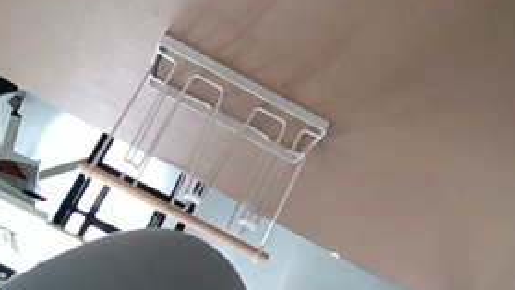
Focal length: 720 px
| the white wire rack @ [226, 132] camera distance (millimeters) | 1010 |
